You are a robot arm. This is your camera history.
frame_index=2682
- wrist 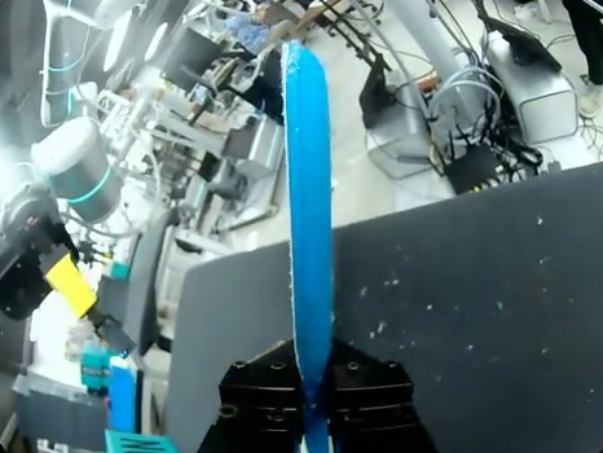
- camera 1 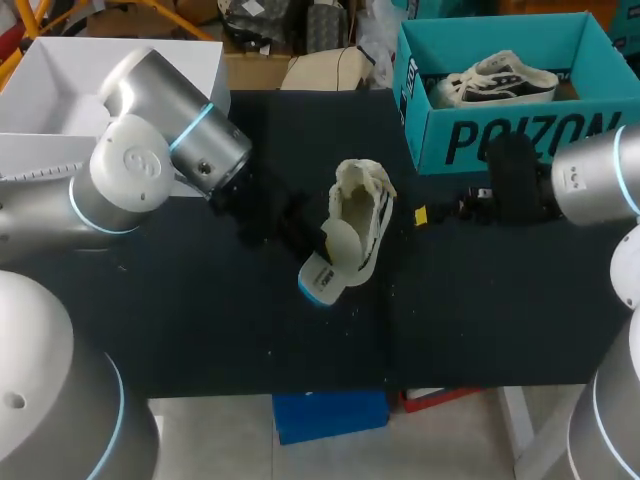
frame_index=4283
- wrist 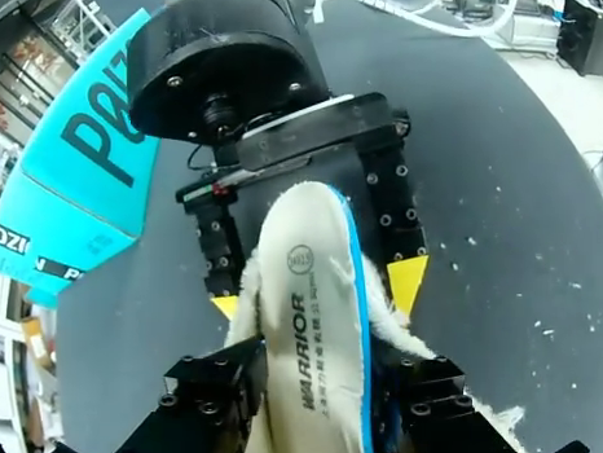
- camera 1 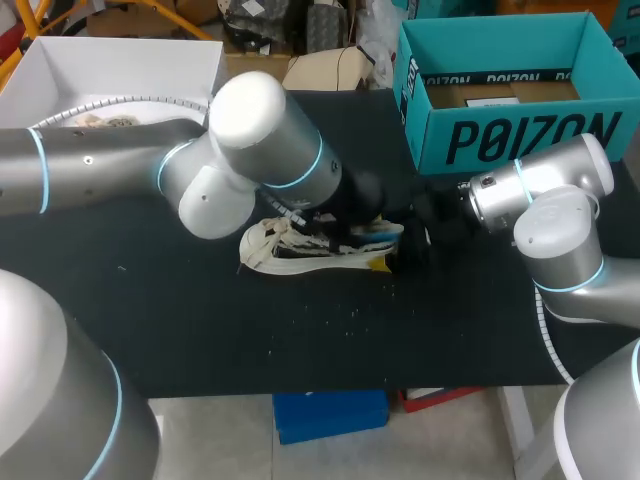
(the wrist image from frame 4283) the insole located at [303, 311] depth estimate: 11.1 centimetres
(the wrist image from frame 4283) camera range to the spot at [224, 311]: 14.8 centimetres
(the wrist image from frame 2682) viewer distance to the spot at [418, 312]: 18.3 centimetres
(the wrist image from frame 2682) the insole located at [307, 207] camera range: 6.6 centimetres
